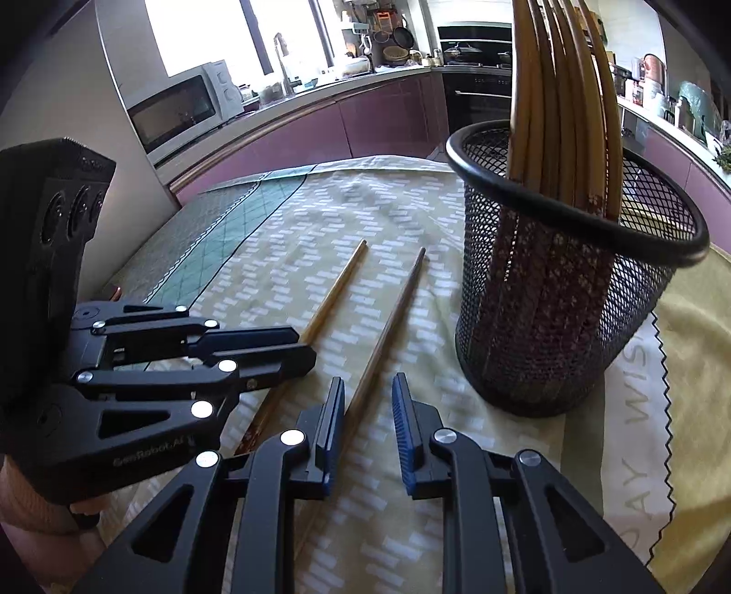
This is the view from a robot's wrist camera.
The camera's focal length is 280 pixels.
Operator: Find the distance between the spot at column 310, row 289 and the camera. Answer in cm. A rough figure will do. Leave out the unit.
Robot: 18
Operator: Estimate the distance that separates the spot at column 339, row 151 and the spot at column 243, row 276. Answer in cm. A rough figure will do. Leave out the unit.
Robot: 95
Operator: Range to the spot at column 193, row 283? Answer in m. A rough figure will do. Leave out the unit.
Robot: 0.23
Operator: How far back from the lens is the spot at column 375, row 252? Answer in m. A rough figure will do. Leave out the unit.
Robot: 0.19
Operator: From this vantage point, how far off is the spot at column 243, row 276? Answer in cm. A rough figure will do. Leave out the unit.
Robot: 21
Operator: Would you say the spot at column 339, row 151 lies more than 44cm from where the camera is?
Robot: yes
